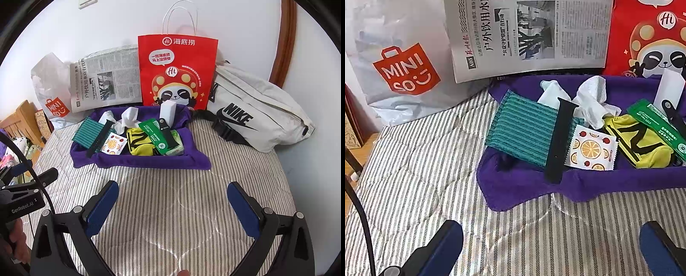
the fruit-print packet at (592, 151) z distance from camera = 29 cm.
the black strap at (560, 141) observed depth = 29 cm.
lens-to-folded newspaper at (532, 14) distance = 35 cm.
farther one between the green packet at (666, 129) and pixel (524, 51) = Pixel (524, 51).
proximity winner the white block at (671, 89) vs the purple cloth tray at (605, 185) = The purple cloth tray.
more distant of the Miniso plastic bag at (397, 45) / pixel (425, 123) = Pixel (425, 123).
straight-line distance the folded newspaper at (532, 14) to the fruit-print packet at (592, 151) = 24 cm.
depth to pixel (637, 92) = 39 cm.
